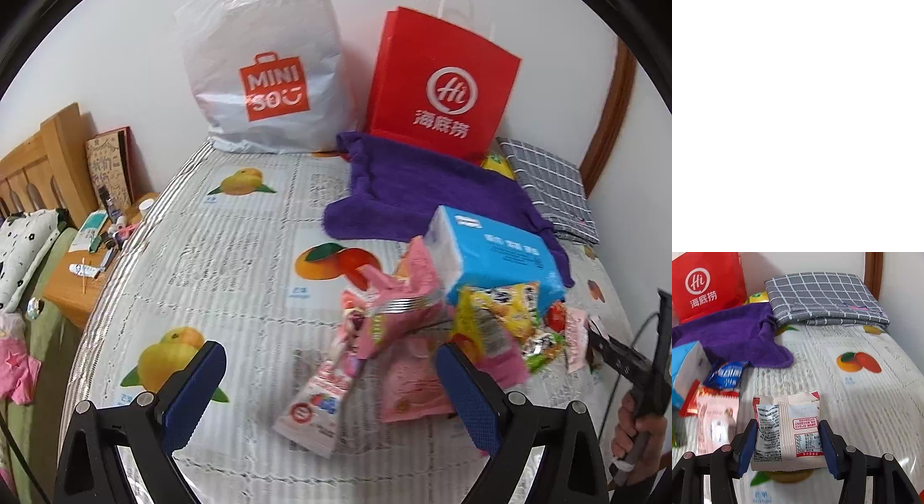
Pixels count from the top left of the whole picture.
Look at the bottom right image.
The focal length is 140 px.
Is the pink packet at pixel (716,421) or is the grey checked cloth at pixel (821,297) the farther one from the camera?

The grey checked cloth

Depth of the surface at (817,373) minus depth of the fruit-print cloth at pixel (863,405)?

About 3.5 centimeters

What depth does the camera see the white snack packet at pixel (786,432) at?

About 10.1 centimeters

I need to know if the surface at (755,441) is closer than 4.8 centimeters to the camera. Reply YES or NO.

NO

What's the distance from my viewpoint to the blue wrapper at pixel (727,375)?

About 15.5 centimeters

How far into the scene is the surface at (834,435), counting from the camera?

About 8.9 centimeters

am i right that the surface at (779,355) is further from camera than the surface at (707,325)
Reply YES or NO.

NO

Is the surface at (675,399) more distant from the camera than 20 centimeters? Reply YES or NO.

NO

